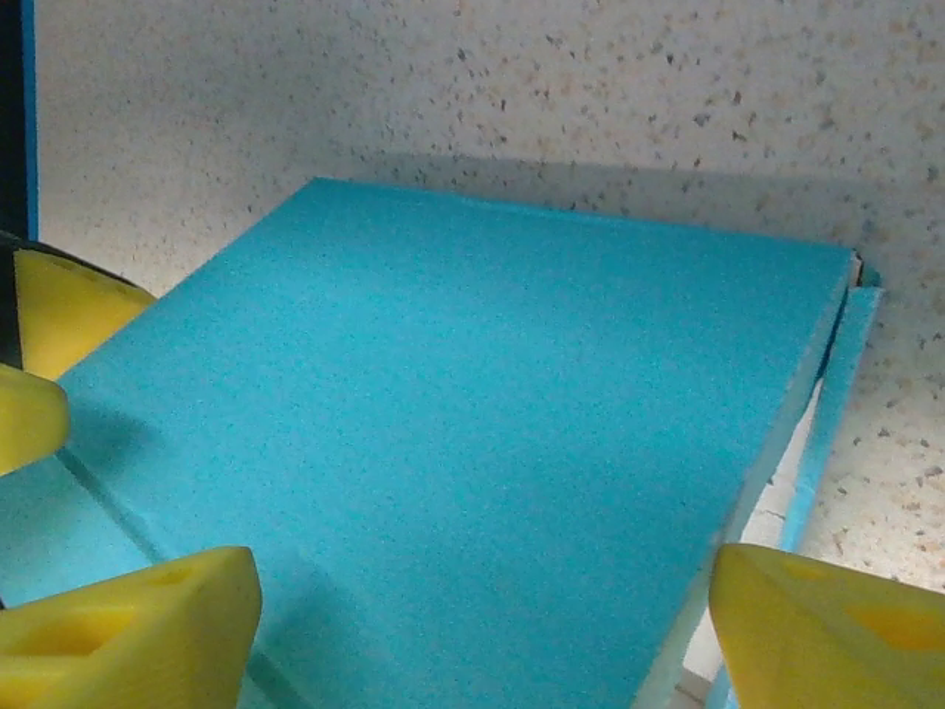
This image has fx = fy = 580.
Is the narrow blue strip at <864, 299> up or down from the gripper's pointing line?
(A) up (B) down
A
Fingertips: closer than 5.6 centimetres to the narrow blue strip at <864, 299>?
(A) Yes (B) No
B
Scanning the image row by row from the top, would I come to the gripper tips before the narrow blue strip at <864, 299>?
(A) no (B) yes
A
